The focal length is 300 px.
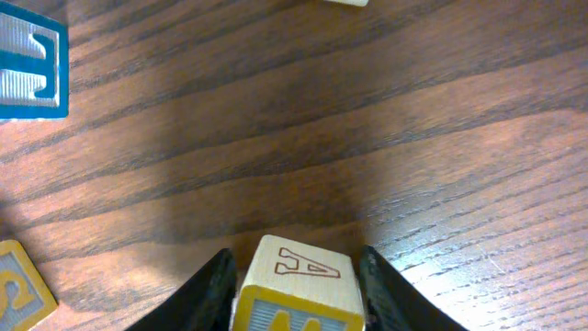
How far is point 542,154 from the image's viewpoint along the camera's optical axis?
0.088 meters

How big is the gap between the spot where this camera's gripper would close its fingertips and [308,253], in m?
0.009

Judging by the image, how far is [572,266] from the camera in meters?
0.093

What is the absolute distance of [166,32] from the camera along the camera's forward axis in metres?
0.091

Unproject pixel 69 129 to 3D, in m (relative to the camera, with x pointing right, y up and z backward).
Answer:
(-0.073, 0.012, -0.098)

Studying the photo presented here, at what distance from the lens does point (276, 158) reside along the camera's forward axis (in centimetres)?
9.4

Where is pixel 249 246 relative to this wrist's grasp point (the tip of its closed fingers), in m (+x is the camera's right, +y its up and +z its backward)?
(-0.014, 0.007, -0.004)

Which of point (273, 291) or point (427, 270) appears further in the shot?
point (427, 270)

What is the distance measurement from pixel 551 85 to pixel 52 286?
17.6 centimetres

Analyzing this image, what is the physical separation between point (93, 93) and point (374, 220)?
0.099 metres

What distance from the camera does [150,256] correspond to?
0.336ft

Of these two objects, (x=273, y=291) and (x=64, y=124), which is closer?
(x=273, y=291)

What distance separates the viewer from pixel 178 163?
0.317ft

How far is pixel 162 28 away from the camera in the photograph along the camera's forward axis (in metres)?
0.091

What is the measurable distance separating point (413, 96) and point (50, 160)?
12.0cm

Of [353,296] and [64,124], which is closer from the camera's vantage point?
[353,296]

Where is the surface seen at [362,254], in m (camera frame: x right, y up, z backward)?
(0.023, -0.029, -0.094)

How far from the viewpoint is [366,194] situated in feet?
0.308

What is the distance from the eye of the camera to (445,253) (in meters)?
0.095

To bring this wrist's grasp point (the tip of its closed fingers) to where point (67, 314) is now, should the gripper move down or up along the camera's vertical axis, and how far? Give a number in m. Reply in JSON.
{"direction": "down", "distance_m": 0.020}

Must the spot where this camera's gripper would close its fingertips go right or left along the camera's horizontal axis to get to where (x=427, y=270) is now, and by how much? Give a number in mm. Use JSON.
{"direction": "right", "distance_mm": 44}

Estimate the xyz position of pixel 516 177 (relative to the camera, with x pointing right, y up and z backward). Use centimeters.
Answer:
(6.9, -0.4, -9.0)

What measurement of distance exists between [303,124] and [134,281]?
81 millimetres

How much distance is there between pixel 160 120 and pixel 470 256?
0.108 m
